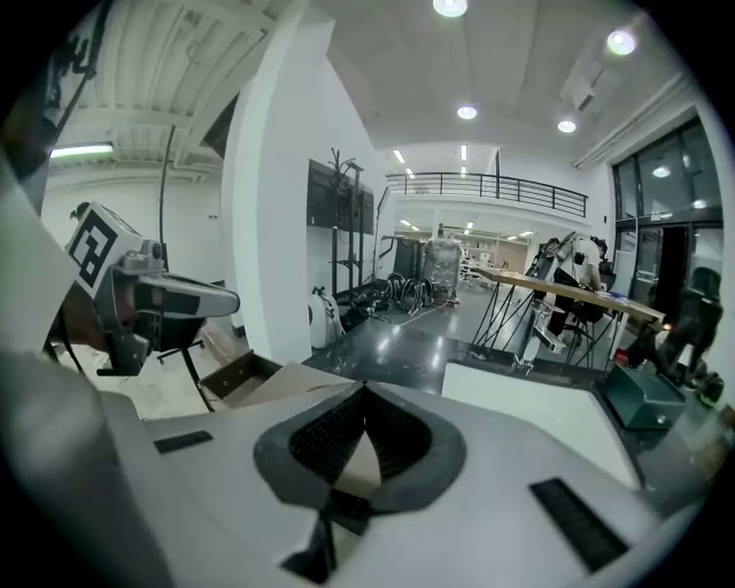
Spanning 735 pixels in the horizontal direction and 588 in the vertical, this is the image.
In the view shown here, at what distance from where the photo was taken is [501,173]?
4.385 meters

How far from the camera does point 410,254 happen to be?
9.842ft

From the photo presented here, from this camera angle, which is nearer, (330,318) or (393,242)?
(330,318)

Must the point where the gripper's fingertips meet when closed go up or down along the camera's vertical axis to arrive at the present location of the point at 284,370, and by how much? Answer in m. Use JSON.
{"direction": "down", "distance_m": 0.057}

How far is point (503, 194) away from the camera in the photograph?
14.654ft

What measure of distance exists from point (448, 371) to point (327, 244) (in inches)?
80.08

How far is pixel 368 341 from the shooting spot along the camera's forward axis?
0.468 metres

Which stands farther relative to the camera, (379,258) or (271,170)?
(379,258)

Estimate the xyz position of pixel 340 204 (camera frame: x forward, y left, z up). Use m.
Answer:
(1.725, 0.297, 0.982)

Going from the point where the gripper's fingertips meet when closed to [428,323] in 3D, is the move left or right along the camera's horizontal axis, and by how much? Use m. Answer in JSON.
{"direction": "right", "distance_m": 0.736}

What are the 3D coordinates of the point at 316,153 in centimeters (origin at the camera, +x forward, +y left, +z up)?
(154.3, 56.8, 157.0)

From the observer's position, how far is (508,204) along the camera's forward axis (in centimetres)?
426.8

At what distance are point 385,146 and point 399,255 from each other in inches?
227.93

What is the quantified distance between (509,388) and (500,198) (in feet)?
22.110

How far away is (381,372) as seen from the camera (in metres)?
0.349

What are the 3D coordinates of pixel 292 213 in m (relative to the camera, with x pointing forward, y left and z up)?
(0.626, 0.305, 0.335)

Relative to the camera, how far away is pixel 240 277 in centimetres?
63.9

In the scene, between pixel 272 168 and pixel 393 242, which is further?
pixel 393 242

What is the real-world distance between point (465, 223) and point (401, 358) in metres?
7.031

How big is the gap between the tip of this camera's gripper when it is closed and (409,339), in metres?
0.416

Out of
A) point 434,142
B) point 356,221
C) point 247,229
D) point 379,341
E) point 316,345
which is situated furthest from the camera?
point 434,142

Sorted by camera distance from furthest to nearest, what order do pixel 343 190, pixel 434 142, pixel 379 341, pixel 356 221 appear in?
1. pixel 434 142
2. pixel 356 221
3. pixel 343 190
4. pixel 379 341

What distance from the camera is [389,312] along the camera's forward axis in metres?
2.224

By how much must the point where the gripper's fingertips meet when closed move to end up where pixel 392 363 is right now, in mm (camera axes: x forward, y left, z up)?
(274, -62, -101)

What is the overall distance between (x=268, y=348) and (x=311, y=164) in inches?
63.10

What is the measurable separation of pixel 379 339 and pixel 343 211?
1.713 meters

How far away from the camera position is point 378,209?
2551 mm
